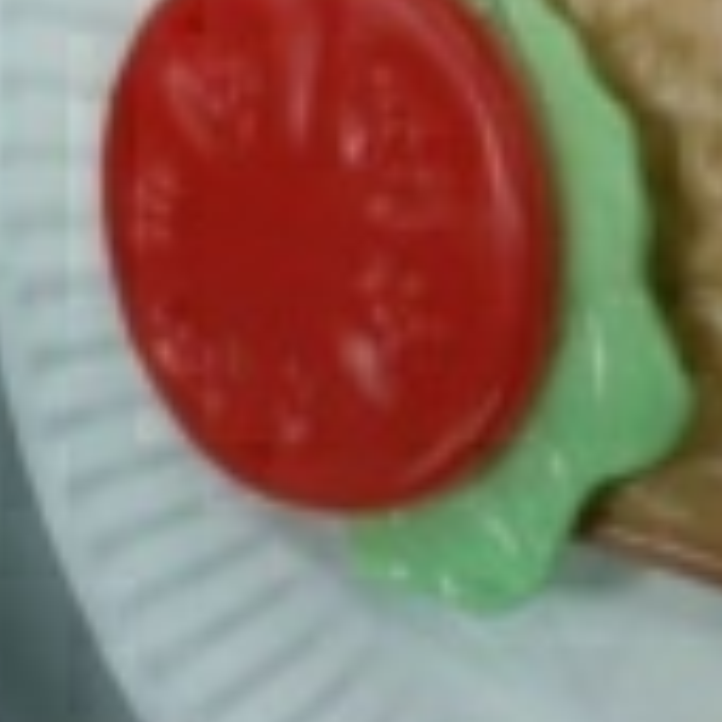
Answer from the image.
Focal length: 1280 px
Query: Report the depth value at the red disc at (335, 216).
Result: It's 143mm away.
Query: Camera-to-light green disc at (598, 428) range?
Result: Its depth is about 130mm.
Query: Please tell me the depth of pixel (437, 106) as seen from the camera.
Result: Somewhere near 132mm.
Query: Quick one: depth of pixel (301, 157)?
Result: I'd estimate 145mm.
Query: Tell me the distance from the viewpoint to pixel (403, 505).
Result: That's 144mm.
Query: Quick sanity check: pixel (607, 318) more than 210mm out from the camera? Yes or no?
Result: No
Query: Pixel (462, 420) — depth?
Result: Looks like 135mm.
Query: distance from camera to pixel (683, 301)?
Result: Approximately 128mm.
